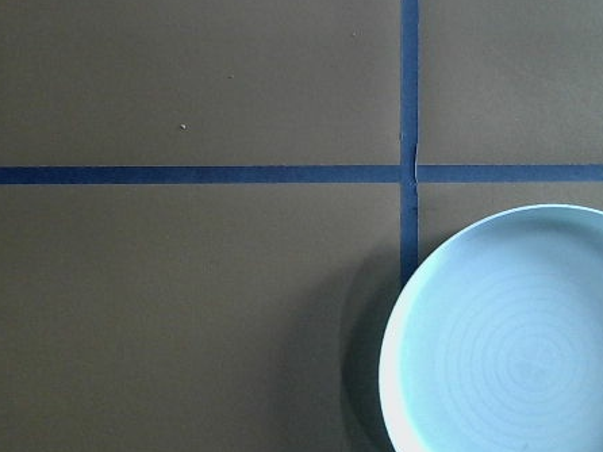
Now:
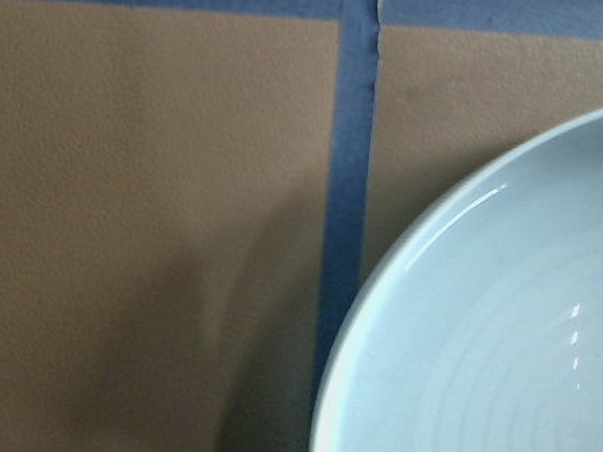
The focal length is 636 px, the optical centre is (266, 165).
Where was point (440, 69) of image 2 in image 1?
[448, 197]
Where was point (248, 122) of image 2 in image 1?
[365, 224]
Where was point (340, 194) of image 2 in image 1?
[407, 254]
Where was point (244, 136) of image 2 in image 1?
[364, 230]
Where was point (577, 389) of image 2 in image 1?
[532, 345]
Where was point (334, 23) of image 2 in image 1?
[399, 181]
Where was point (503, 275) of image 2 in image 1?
[487, 289]
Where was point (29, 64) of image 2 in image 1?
[279, 205]
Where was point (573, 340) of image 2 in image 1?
[526, 321]
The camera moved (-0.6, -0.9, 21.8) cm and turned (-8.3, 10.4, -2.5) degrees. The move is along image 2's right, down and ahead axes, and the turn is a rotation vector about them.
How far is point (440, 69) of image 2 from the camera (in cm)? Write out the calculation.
Same point in image 1: (448, 197)
Lens distortion: small
Corrected for the turn = (448, 197) rotated by (8.3, -10.4, 2.5) degrees = (329, 110)
Disparity in x = 329 − 440 = -111 px
Pixels from centre = 329 − 266 = 63 px
Depth = (focal length × move right − pixels from centre × move ahead) ÷ disparity = (636 × (-0.6) − 63 × 21.8) ÷ (-111) = (-381.6 − 1373.4) ÷ (-111) = -1755 ÷ (-111) = 15.8 cm
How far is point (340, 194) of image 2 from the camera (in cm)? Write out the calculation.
Same point in image 1: (407, 254)
Lens distortion: small
Corrected for the turn = (407, 254) rotated by (8.3, -10.4, 2.5) degrees = (286, 164)
Disparity in x = 286 − 340 = -54 px
Pixels from centre = 286 − 266 = 20 px
Depth = (focal length × move right − pixels from centre × move ahead) ÷ disparity = (636 × (-0.6) − 20 × 21.8) ÷ (-54) = (-381.6 − 436) ÷ (-54) = -817.6 ÷ (-54) = 15.1 cm
